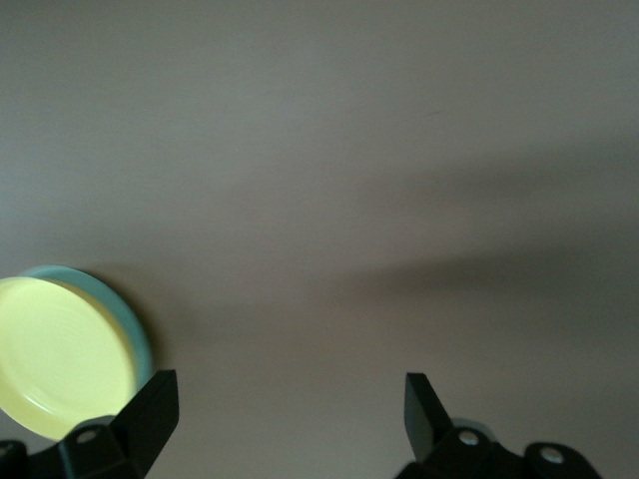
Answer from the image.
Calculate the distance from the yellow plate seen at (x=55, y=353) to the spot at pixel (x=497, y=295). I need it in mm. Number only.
435
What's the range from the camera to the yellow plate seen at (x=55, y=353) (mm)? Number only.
395
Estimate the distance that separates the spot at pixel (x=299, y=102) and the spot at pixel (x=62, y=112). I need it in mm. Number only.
218
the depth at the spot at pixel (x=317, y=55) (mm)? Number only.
294
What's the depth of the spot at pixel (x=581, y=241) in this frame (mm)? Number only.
299
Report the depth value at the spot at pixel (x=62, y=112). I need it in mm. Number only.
344
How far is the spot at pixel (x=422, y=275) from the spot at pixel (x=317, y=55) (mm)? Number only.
197
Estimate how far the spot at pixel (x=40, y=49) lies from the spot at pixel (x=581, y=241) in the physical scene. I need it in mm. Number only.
477
